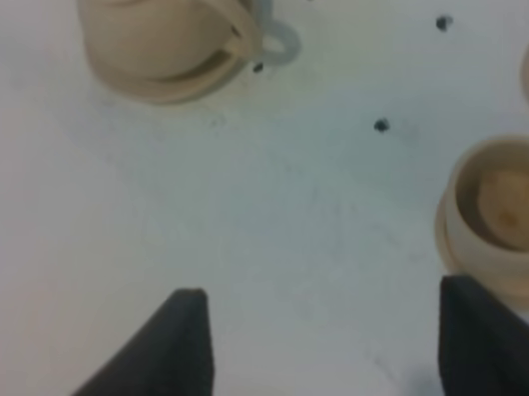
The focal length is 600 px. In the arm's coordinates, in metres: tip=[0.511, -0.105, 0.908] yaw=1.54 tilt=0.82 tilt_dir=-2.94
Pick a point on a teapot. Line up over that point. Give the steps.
Teapot: pixel (145, 0)
Spot straight below the gripper: (394, 374)
Error right in the picture ≈ -0.105 m
Error up in the picture ≈ 0.175 m
Picture right, in the arm's axes = (cos(yaw), sin(yaw)) = (cos(1.54), sin(1.54)) = (0.031, 1.000)
Picture up, in the arm's axes = (-sin(yaw), cos(yaw)) = (-1.000, 0.031)
Move = error right * picture right + error up * picture up = -0.105 * (0.031, 1.000) + 0.175 * (-1.000, 0.031) = (-0.178, -0.100) m
Target = tip + move = (0.511, -0.105) + (-0.178, -0.100) = (0.333, -0.205) m
Distance to move = sqrt((-0.178)^2 + (-0.100)^2) = 0.204 m
Already lined up (within 0.02 m)? 0.204 >= 0.02, so no
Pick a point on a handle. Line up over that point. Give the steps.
Handle: pixel (229, 16)
Spot straight below the gripper: (394, 374)
Error right in the picture ≈ -0.065 m
Error up in the picture ≈ 0.168 m
Picture right, in the arm's axes = (cos(yaw), sin(yaw)) = (cos(1.54), sin(1.54)) = (0.031, 1.000)
Picture up, in the arm's axes = (-sin(yaw), cos(yaw)) = (-1.000, 0.031)
Move = error right * picture right + error up * picture up = -0.065 * (0.031, 1.000) + 0.168 * (-1.000, 0.031) = (-0.170, -0.060) m
Target = tip + move = (0.511, -0.105) + (-0.170, -0.060) = (0.341, -0.165) m
Distance to move = sqrt((-0.170)^2 + (-0.060)^2) = 0.180 m
Already lined up (within 0.02 m)? 0.180 >= 0.02, so no
